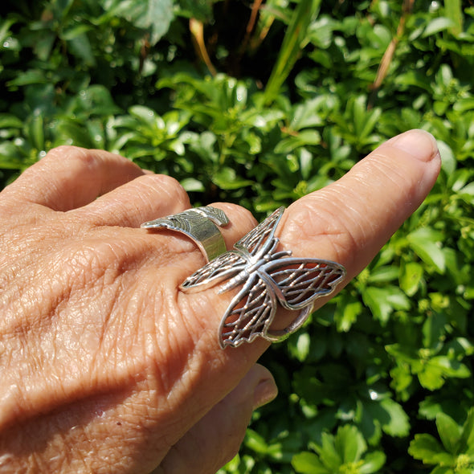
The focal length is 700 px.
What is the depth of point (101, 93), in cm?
24.8
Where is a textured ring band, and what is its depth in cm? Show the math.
Position in the image: (197, 228)
Edge pixels: (142, 223), (222, 237)
Span in pixels = sqrt((222 - 142)**2 + (237 - 223)**2) = 81 px
Physical span ~ 2.1 cm
Distance from the camera = focal length * physical span / span in pixels = 700 * 2.1 / 81 = 18.1 cm
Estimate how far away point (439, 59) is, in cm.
23.7
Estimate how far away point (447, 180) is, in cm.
20.8
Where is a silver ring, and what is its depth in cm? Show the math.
Position in the image: (265, 284)
Edge pixels: (183, 291), (342, 267)
Span in pixels = sqrt((342 - 183)**2 + (291 - 267)**2) = 161 px
Physical span ~ 3.7 cm
Distance from the camera = focal length * physical span / span in pixels = 700 * 3.7 / 161 = 16.1 cm
